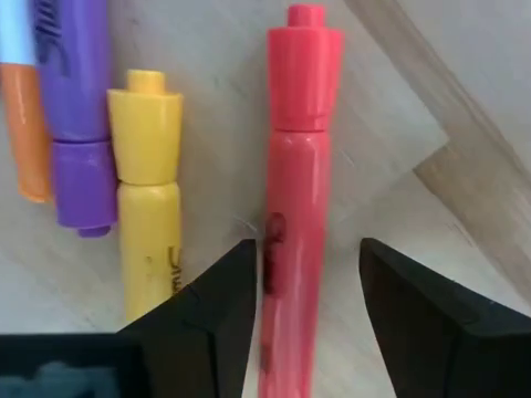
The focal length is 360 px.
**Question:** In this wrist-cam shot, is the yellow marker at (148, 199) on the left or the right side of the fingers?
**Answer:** left

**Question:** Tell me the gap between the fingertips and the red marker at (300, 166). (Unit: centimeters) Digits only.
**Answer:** 3.4

